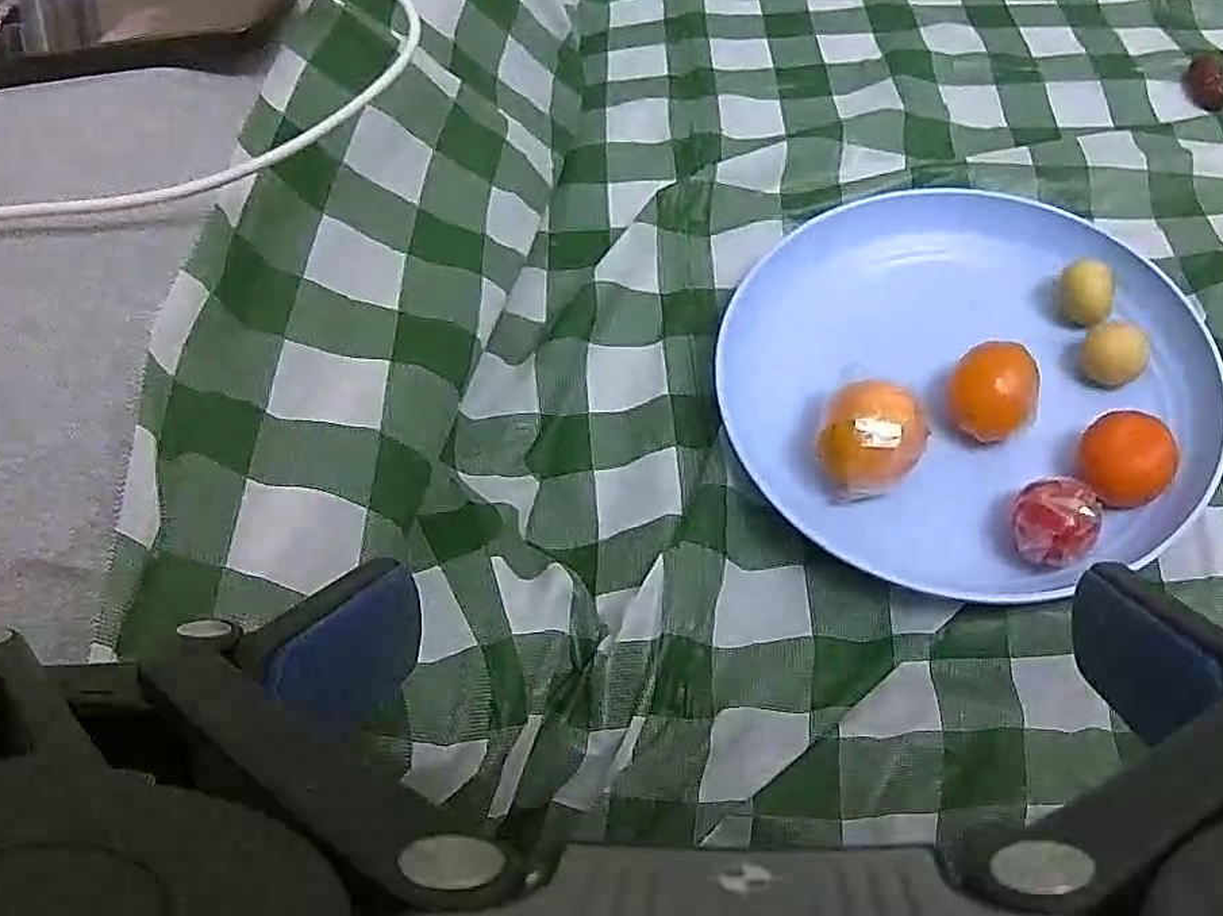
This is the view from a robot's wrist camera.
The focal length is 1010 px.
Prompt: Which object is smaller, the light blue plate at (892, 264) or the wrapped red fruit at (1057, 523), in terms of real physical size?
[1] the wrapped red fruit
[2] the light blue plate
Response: [1]

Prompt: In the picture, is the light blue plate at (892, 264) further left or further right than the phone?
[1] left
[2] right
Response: [2]

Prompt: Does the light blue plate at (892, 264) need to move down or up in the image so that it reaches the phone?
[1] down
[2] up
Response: [2]

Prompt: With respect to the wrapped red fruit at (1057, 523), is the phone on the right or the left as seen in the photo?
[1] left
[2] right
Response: [1]

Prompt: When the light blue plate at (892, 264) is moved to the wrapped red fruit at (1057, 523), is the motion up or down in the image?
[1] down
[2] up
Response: [1]

